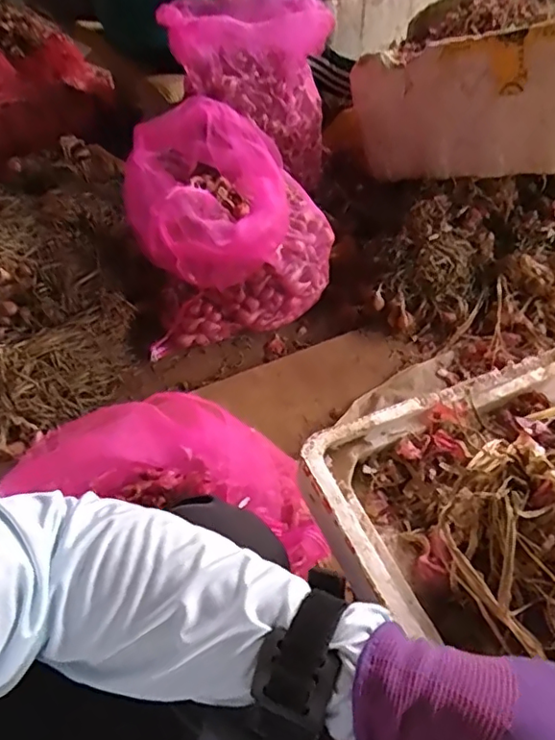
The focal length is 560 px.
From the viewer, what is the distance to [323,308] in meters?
1.163

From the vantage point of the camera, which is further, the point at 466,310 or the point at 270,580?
the point at 466,310

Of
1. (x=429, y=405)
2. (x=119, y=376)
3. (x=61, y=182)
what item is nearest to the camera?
(x=429, y=405)

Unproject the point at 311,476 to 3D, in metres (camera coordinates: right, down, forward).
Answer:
(0.026, 0.080, 0.424)

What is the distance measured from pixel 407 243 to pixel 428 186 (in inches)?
8.57

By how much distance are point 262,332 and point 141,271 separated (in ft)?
0.899

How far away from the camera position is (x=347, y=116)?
1.488 m

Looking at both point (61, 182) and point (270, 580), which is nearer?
point (270, 580)

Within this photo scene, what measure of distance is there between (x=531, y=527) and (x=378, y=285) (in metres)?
0.766

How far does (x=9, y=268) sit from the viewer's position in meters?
1.021

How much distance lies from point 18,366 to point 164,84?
78.8 centimetres

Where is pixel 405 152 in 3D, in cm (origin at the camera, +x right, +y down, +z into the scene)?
(29.2, -49.5, 129.8)

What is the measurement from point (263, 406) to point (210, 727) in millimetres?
787

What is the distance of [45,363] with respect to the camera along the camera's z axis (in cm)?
91.2

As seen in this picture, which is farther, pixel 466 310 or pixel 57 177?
pixel 57 177

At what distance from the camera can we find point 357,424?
17.77 inches

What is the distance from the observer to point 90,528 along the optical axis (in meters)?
0.293

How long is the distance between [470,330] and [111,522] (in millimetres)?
919

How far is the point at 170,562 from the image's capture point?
28.6cm

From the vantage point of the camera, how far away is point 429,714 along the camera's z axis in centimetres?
23.3

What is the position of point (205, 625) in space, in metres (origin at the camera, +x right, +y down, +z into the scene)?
(-0.035, 0.123, 0.269)

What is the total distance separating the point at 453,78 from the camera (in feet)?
3.795

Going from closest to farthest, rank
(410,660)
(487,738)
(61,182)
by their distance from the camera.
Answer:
(487,738)
(410,660)
(61,182)
